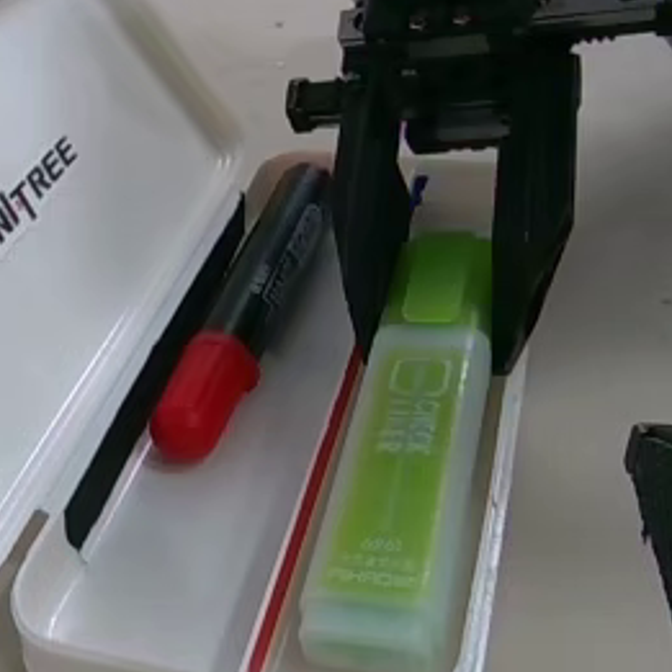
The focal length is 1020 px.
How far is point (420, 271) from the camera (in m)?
0.241
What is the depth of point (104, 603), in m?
0.201
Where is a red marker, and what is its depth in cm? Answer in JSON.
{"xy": [245, 297], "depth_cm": 25.5}
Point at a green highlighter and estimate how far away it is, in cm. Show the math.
Location: (410, 469)
Edge pixels: (345, 442), (475, 463)
Size in pixels = √((475 - 345)² + (463 - 442)²) = 132 px
True size ≈ 2.6 cm
Depth = focal length × true size / size in pixels = 1020 × 2.6 / 132 = 20.1 cm
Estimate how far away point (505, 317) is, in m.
0.223
